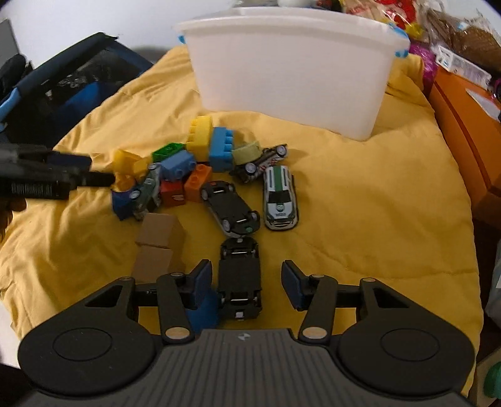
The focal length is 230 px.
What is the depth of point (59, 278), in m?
0.171
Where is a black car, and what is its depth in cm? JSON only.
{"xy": [230, 206], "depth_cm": 19.5}
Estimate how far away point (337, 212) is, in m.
0.194
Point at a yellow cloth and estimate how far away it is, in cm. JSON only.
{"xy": [359, 203], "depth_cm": 19.6}
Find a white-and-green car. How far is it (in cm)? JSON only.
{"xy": [280, 194], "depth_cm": 19.1}
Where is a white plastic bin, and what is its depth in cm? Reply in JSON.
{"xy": [291, 72], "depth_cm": 22.1}
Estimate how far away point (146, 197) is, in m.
0.198
